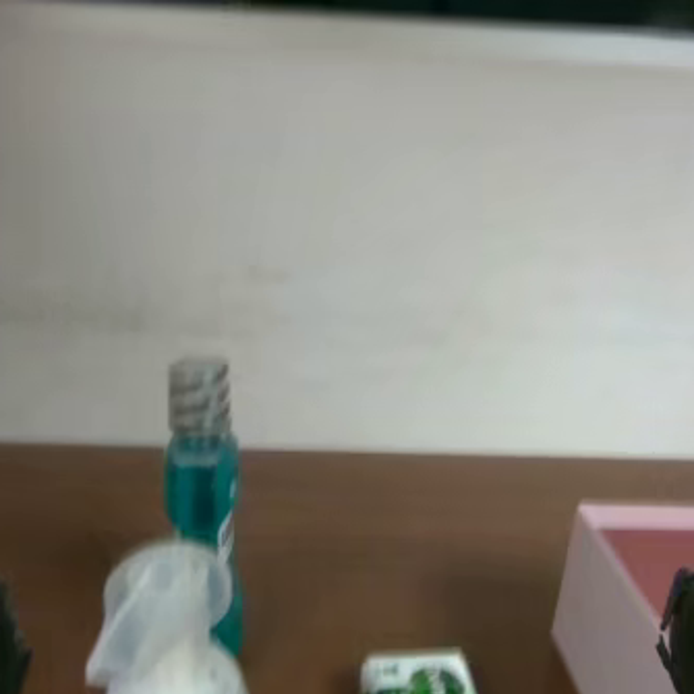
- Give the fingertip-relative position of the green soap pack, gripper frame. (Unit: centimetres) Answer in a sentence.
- The gripper-frame move from the fingertips to the green soap pack is 3.3 centimetres right, 21.8 centimetres down and 16.5 centimetres forward.
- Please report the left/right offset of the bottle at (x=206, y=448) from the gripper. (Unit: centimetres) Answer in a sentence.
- To line the gripper up with the bottle at (x=206, y=448), it needs to move 7.4 centimetres left.
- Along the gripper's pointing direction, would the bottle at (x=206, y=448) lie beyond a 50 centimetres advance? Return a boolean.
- false
